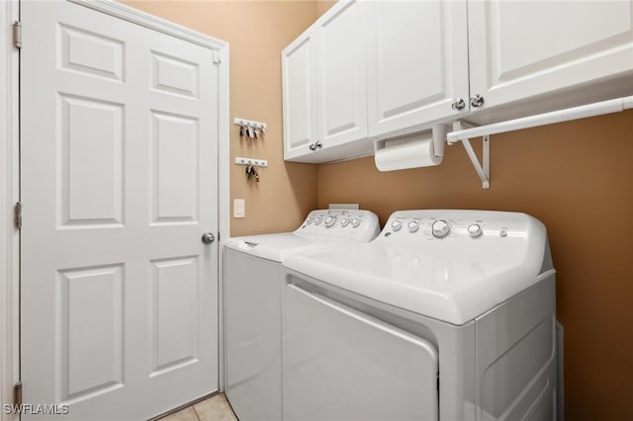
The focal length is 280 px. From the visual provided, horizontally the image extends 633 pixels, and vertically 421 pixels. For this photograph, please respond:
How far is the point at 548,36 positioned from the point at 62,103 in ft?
6.39

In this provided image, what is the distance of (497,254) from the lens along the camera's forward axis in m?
1.01

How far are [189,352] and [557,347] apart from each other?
5.93 ft

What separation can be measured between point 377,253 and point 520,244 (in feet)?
1.61

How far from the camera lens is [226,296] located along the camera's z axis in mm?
1685

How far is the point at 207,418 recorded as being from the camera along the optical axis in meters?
1.54

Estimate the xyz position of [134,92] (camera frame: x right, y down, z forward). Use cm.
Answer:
(-96, -62, 149)

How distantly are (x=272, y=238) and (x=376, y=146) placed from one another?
0.78 metres

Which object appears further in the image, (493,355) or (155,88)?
(155,88)

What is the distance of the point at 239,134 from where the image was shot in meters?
1.87

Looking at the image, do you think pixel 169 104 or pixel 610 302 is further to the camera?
pixel 169 104

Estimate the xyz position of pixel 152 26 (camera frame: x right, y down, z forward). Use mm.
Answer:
(-895, -1009, 1546)

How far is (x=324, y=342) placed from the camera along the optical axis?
2.86 feet

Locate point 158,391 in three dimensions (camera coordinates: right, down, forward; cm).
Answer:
(-87, 100, 156)

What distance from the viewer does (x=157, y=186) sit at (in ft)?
5.13

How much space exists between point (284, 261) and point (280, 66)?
157cm

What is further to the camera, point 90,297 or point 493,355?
point 90,297

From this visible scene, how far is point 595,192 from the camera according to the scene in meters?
1.03

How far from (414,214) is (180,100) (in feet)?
4.77

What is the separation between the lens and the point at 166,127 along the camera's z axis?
1589 millimetres

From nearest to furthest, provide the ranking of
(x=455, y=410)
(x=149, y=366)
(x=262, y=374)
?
(x=455, y=410)
(x=262, y=374)
(x=149, y=366)

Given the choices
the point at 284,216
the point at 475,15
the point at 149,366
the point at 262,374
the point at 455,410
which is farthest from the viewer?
the point at 284,216

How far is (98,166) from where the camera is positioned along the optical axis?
1399 millimetres
